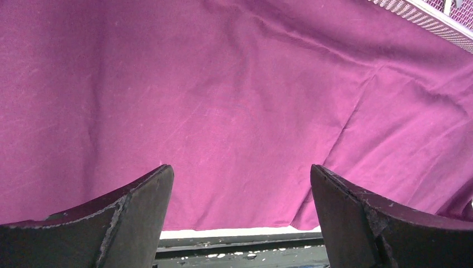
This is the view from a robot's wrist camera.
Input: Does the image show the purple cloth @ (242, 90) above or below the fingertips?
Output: above
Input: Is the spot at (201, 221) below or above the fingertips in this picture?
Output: below
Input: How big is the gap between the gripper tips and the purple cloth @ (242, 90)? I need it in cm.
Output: about 13.2cm
